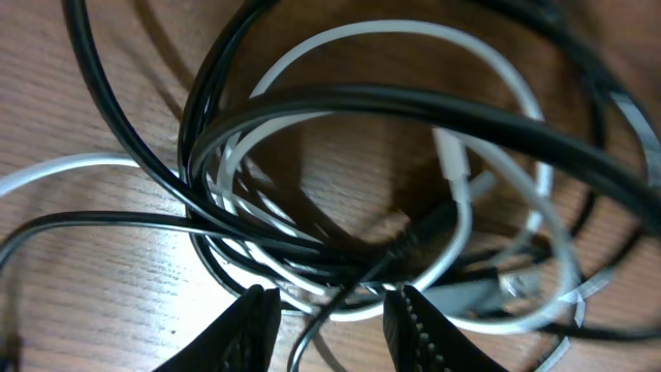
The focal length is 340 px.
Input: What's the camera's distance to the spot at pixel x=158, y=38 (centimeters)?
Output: 9.7 centimeters.
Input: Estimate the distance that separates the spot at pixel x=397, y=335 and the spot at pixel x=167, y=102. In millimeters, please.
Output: 96 millimeters.
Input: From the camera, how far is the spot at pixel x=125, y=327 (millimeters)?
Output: 134 millimeters.
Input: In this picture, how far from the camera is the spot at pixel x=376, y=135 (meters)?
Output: 0.115 meters.
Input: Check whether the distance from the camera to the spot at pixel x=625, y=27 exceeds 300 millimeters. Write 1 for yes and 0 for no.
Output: 0
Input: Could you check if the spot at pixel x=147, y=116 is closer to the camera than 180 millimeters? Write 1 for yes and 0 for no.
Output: 1
